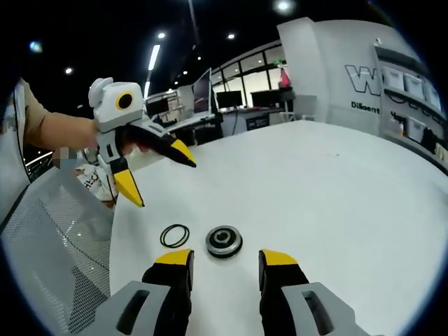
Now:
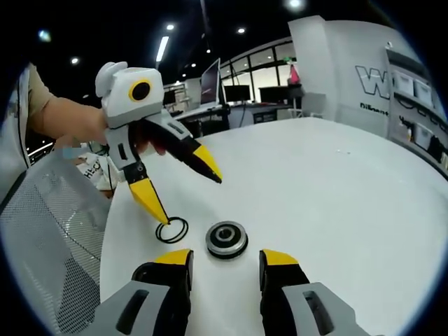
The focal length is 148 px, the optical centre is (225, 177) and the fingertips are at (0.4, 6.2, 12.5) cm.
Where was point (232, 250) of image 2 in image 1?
[229, 250]
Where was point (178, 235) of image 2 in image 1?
[180, 240]
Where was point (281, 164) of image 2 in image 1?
[272, 169]
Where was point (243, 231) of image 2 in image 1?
[237, 233]
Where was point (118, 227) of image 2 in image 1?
[124, 236]
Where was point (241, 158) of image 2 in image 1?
[235, 165]
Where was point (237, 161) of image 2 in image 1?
[231, 168]
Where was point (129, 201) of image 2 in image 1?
[131, 209]
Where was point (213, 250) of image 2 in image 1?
[212, 250]
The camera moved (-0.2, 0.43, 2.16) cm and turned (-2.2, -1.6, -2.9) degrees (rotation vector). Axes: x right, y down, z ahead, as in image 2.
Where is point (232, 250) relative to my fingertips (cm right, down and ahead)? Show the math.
In image 1: (229, 250)
Lens distortion: small
Corrected for the turn = (229, 250) rotated by (2.2, 1.6, 2.9) degrees = (230, 243)
Parallax in y = 243 - 250 = -7 px, too small to triangulate
Depth ~ 12.8 cm
Right of the camera ~ 0.7 cm
Down from the camera ~ 6.8 cm
From the fingertips = (right, down, depth) - fingertips = (0.7, 6.8, 12.8) - (0.4, 6.2, 12.5) = (0.3, 0.6, 0.3) cm
Would the fingertips close on that exact spot? yes
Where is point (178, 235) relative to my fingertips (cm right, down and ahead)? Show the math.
In image 1: (180, 240)
Lens distortion: small
Corrected for the turn = (180, 240) rotated by (2.2, 1.6, 2.9) degrees = (182, 231)
Parallax in x = 182 - 178 = 4 px, too small to triangulate
Depth ~ 16.8 cm
Right of the camera ~ -5.9 cm
Down from the camera ~ 7.2 cm
From the fingertips = (right, down, depth) - fingertips = (-5.9, 7.2, 16.8) - (0.4, 6.2, 12.5) = (-6.3, 1.0, 4.3) cm
Would the fingertips close on that exact spot? no
